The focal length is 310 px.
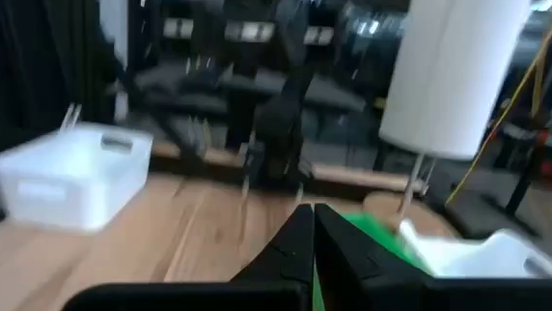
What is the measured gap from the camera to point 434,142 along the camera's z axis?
1.468ft

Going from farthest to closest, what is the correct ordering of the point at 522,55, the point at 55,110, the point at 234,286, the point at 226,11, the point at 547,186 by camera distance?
the point at 547,186, the point at 522,55, the point at 55,110, the point at 226,11, the point at 234,286

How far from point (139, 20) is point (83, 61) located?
3.153 meters

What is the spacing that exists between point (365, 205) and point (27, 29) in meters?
2.494

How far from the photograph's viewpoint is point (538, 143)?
2223 millimetres

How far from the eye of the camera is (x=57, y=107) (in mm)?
2382

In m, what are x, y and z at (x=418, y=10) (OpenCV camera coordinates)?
(0.209, -0.213, 0.452)

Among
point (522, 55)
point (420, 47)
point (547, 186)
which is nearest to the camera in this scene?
point (420, 47)

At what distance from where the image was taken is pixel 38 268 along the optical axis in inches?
13.79

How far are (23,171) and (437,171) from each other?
11.613 ft

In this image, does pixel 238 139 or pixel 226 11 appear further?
pixel 238 139

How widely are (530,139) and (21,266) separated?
2.876 metres

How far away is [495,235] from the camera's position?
1.453 feet

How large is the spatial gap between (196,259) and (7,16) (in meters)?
2.386

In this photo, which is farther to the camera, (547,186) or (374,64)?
(547,186)

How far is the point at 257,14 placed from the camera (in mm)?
307

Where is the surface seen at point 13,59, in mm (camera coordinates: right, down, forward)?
(-1673, -610, 2039)

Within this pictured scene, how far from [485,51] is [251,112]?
0.666 m

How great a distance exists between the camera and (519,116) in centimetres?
237.3

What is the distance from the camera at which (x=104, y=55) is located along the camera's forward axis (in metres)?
0.532

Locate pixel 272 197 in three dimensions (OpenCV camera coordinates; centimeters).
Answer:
(-0.6, 8.1, 60.1)

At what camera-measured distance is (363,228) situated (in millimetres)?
450

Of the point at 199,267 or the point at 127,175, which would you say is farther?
the point at 127,175
